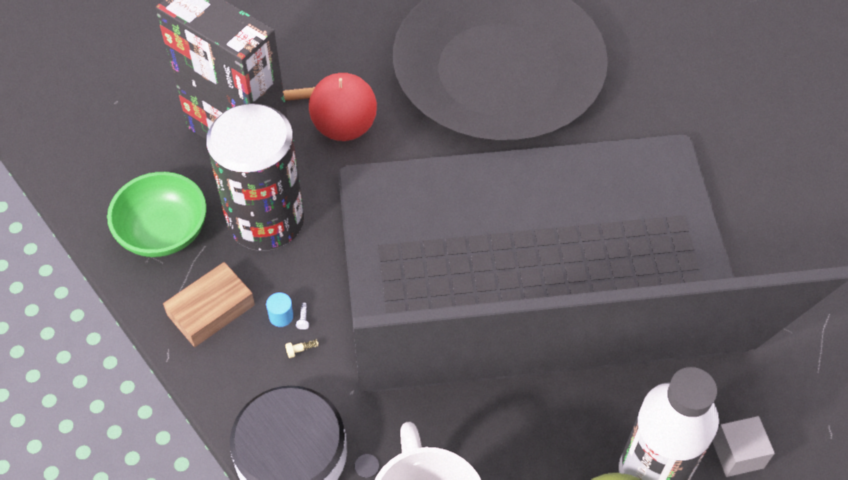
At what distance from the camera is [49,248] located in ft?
6.590

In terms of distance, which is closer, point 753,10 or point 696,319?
point 696,319

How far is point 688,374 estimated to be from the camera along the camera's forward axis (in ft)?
2.433

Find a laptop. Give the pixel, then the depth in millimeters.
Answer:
[549,250], 950 millimeters

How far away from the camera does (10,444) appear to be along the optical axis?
1811 mm

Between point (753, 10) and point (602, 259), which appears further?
point (753, 10)

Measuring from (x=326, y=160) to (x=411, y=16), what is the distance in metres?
0.172

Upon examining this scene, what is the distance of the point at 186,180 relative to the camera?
0.969 m

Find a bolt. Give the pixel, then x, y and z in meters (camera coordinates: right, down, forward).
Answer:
(299,347), at (-0.099, 0.086, 0.905)

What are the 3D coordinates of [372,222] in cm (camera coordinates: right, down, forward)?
(-4.4, -1.5, 96.5)

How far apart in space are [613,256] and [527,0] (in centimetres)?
29.5

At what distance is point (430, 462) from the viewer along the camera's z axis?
2.508ft

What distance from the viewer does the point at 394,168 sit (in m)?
0.996

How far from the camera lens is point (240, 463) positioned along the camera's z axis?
825mm

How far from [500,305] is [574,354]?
0.523 feet

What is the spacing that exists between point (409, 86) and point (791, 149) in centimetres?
35.0

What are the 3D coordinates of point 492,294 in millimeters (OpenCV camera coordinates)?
(56, 45, 927)

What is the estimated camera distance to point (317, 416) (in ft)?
2.770
